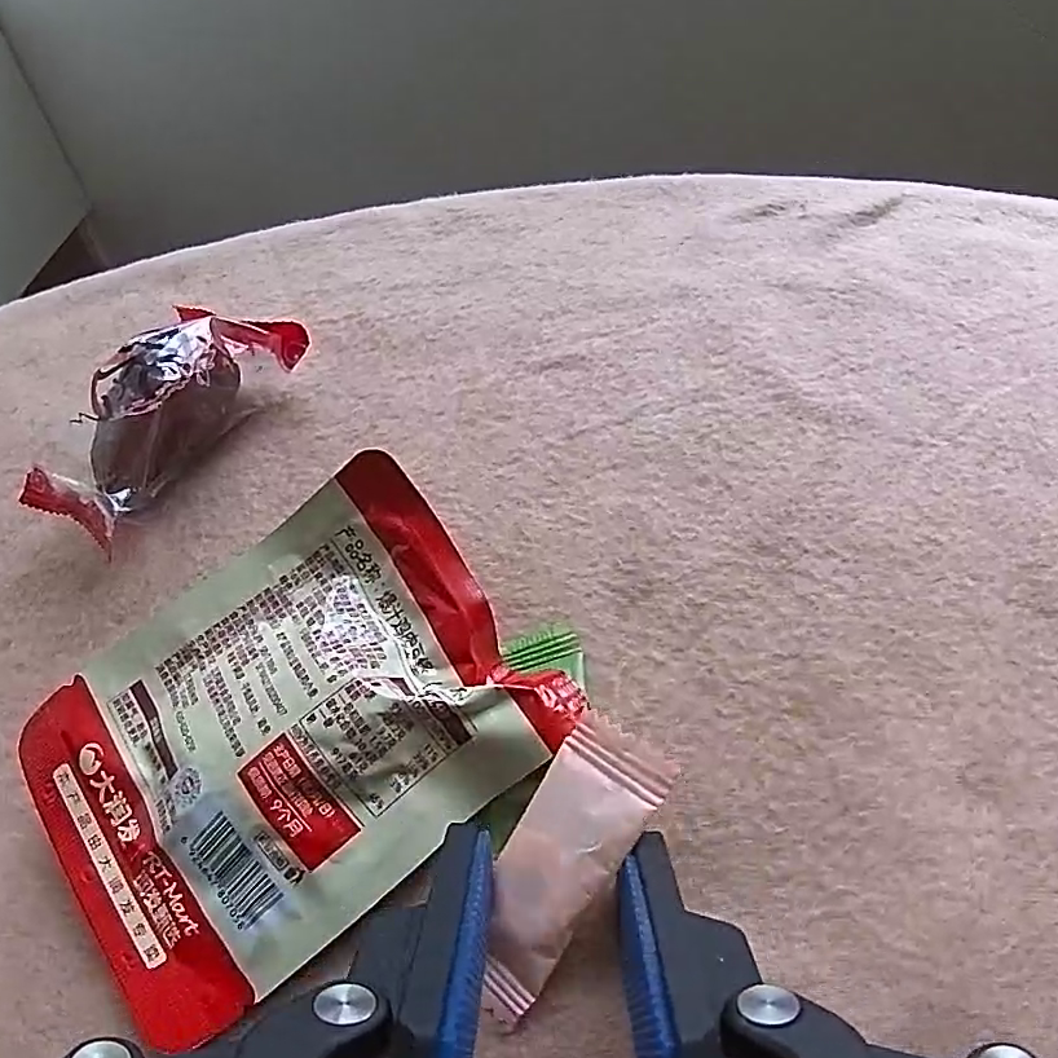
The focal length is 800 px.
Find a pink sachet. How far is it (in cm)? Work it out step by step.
Pixel: (567, 856)
Edge pixels: (507, 839), (600, 900)
Size in the image = √((600 − 507)² + (900 − 839)²) = 111 px
Real size ≈ 1.7 cm
Depth = focal length × real size ÷ size in the image = 800 × 1.7 ÷ 111 = 12.3 cm
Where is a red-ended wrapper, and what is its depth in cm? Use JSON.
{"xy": [166, 404], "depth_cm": 17.4}
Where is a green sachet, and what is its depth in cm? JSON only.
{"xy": [541, 652], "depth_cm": 14.9}
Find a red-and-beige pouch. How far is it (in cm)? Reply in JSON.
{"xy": [269, 740], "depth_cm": 12.9}
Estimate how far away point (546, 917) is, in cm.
11.7
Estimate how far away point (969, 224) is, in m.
0.202
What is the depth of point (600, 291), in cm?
20.3
